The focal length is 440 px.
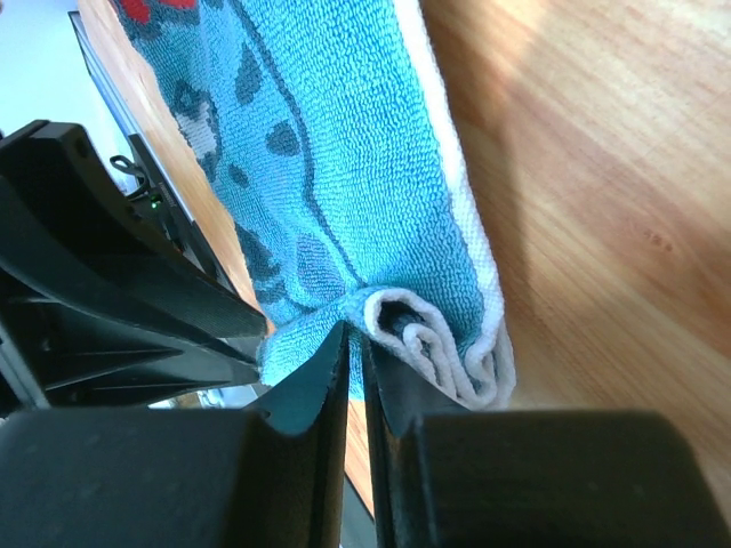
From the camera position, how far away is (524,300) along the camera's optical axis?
0.325 feet

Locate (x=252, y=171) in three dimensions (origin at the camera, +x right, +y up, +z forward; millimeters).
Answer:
(-38, 36, 157)

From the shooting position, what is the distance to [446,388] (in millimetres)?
104

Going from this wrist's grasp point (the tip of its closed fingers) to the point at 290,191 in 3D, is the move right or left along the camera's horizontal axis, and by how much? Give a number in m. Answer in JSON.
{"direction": "left", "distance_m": 0.021}

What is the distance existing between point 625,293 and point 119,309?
0.507 ft

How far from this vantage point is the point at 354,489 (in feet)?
0.947

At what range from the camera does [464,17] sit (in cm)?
8.3

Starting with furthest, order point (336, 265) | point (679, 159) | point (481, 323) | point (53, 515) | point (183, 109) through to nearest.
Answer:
point (183, 109) → point (336, 265) → point (481, 323) → point (679, 159) → point (53, 515)

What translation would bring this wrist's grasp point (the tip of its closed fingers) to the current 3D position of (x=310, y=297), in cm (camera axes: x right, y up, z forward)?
(-1.7, 1.1, 1.2)

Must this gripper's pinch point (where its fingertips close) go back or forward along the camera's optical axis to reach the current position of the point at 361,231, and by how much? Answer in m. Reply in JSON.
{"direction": "back", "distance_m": 0.032}

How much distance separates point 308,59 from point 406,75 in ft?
0.096

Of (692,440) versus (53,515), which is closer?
(53,515)

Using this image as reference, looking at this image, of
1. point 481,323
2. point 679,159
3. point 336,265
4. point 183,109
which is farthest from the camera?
point 183,109

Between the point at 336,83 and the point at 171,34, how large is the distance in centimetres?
9.3

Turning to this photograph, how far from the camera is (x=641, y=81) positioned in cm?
6.3

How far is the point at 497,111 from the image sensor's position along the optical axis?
0.280ft

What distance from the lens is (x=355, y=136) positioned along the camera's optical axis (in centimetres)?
10.4

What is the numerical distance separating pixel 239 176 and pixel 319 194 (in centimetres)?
5.5

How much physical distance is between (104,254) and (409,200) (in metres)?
0.125

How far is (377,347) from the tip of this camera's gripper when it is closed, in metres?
0.033

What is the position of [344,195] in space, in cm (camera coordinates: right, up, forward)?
(-0.4, 2.0, 11.7)

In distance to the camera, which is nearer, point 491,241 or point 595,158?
point 595,158

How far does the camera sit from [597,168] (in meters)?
0.073

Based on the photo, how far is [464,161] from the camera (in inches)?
3.55

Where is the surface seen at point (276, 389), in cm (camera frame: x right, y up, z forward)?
(-1.7, -2.4, 8.9)

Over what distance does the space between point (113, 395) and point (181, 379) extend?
0.092 ft

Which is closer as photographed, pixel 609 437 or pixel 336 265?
pixel 609 437
